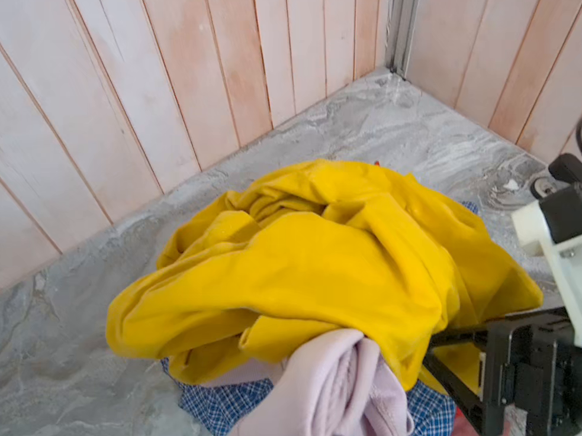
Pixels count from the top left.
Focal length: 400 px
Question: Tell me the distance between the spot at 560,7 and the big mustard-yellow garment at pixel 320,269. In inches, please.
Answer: 21.4 in

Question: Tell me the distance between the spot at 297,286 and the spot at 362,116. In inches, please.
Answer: 19.3 in

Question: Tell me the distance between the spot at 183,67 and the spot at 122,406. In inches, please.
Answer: 14.5 in

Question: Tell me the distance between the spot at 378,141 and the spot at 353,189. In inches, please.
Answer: 11.7 in

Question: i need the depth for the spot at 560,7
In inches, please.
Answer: 20.2 in

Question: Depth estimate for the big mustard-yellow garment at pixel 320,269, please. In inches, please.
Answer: 8.2 in

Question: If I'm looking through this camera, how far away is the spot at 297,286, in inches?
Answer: 8.0 in

